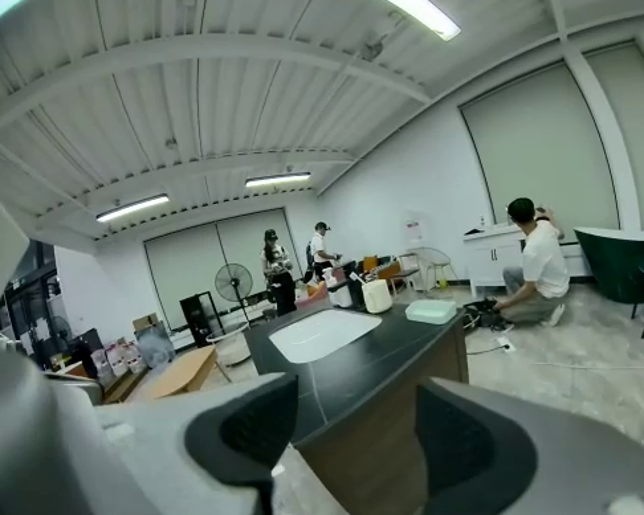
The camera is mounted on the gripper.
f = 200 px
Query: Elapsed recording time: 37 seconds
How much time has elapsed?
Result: 37 seconds have elapsed.
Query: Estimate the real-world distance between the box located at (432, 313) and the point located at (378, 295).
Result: about 0.19 meters
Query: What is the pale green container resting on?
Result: The pale green container is on the dark countertop.
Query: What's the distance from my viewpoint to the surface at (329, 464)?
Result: about 0.22 meters
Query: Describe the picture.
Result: A fisheye view from between two dark gripper jaws shows a bright room with a dark-topped counter, a standing fan, chairs, boxes and three people, one of them crouching on the right.
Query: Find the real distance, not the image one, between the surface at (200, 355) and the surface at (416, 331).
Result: about 2.09 meters
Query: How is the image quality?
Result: Wide-angle distortion, slightly soft
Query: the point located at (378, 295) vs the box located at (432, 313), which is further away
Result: the point located at (378, 295)
